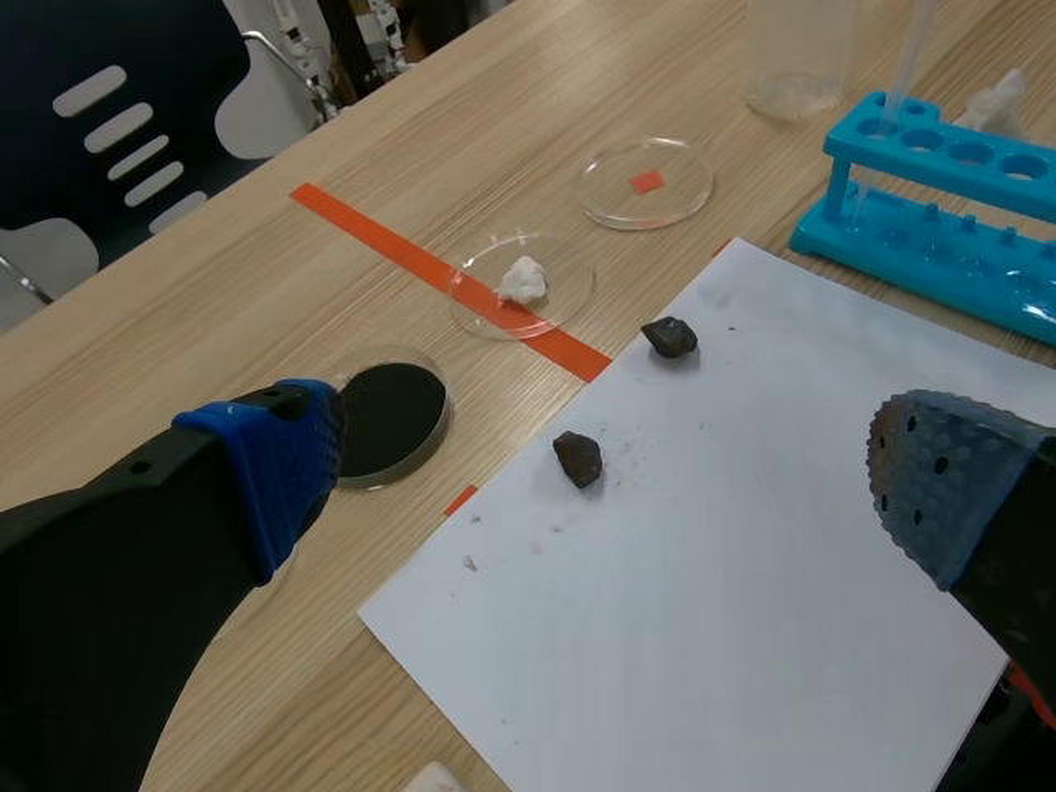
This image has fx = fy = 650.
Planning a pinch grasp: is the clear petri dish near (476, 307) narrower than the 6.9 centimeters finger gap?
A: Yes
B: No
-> B: No
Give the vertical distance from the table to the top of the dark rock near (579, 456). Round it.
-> 2 centimeters
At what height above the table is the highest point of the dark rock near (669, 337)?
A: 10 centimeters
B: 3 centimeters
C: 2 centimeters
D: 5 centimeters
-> C: 2 centimeters
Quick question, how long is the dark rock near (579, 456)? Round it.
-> 3 centimeters
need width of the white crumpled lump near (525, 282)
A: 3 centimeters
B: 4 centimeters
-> A: 3 centimeters
